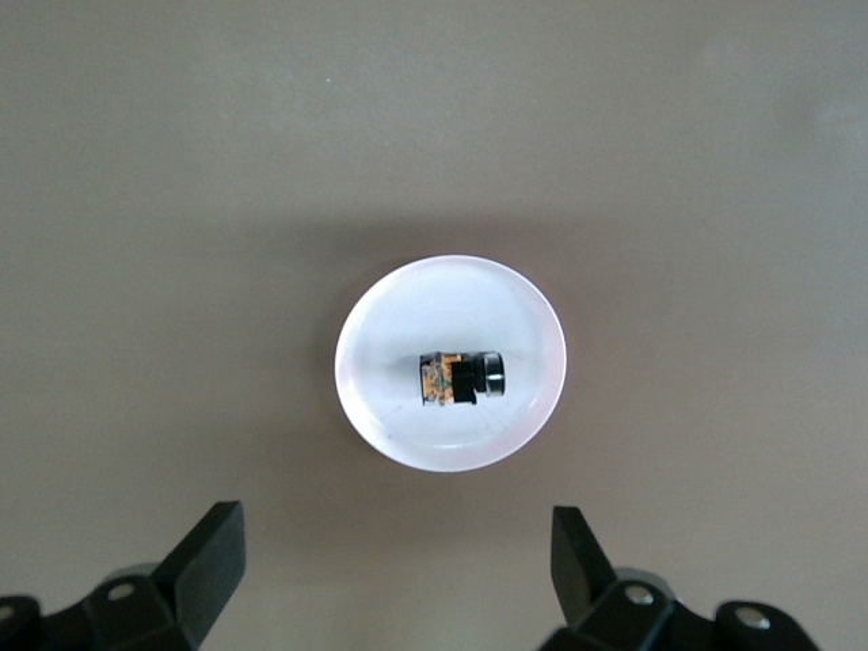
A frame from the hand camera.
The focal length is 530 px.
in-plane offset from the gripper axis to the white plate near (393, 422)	2.3 centimeters left, then 5.3 centimeters down
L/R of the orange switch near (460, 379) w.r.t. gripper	right
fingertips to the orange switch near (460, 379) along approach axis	24.4 centimeters
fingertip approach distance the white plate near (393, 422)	27.8 centimeters
